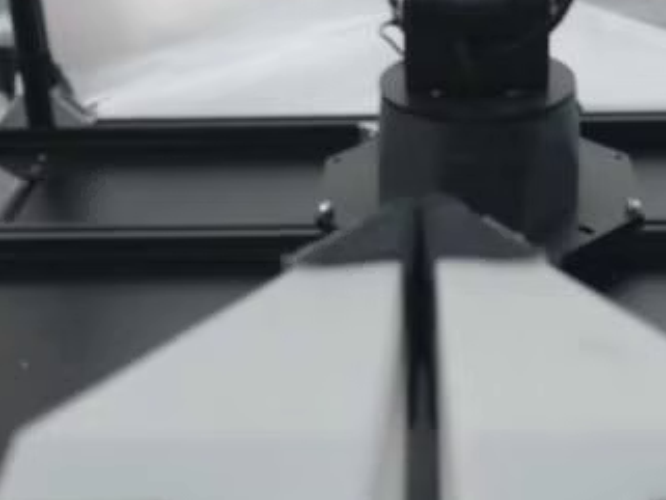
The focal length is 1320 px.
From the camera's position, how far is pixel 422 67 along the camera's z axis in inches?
29.32

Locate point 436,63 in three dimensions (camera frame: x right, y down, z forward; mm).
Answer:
(58, -105, 741)

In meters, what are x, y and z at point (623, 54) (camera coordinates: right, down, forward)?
(0.266, -0.179, 1.198)

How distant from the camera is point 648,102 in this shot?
1.097 meters

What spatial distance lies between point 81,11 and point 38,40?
138 mm

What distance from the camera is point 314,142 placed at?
99.7 centimetres

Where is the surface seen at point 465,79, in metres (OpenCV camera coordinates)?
(0.075, -0.096, 0.744)

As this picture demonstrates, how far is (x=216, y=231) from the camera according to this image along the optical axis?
2.769 feet

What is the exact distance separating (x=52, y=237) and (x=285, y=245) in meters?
0.148

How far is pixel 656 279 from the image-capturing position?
788mm

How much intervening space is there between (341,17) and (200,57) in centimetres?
13.7

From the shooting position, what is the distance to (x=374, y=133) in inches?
38.85

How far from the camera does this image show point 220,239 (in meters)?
0.841

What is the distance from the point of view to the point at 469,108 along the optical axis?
74.0cm

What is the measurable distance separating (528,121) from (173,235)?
244mm

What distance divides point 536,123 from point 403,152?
7.8cm

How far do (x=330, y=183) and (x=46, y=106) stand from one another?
27.9 cm

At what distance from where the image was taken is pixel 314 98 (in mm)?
1093
